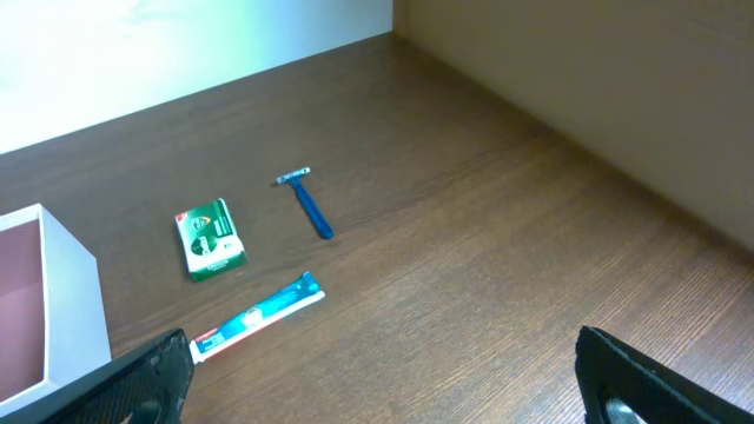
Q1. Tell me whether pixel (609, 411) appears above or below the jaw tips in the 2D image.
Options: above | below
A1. below

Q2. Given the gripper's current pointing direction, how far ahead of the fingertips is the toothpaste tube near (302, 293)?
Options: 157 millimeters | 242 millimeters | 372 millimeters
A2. 242 millimeters

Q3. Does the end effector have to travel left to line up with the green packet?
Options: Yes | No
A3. Yes

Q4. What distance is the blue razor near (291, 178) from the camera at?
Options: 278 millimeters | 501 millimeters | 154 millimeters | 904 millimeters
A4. 501 millimeters

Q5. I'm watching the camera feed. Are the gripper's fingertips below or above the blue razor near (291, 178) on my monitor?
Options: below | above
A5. below

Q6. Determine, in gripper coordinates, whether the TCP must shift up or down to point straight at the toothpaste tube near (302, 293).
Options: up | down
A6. down

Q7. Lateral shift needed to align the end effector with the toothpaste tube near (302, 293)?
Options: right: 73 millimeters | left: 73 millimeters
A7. left: 73 millimeters

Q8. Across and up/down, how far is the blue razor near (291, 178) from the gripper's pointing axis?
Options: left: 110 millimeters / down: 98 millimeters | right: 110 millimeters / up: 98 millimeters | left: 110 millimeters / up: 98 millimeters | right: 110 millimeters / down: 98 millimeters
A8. left: 110 millimeters / down: 98 millimeters

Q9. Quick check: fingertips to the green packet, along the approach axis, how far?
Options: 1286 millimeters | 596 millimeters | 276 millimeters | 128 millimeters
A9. 276 millimeters

